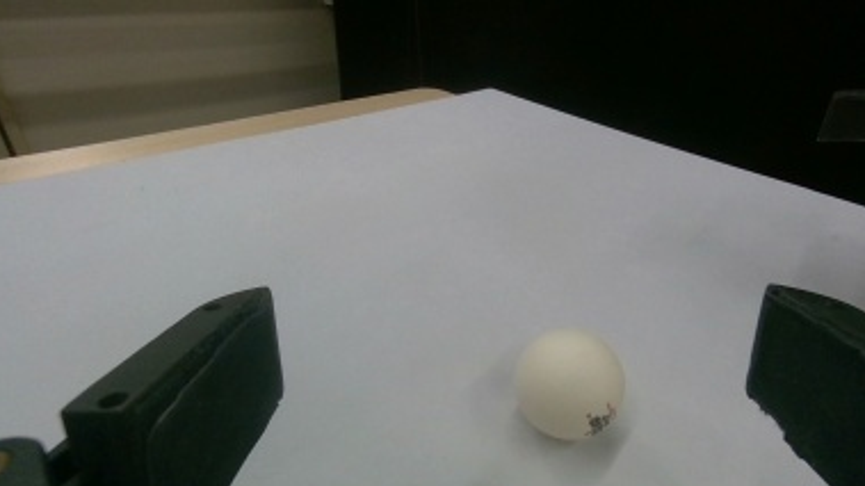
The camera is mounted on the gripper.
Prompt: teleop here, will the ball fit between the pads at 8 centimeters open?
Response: yes

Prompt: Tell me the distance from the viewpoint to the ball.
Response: 16.6 centimeters

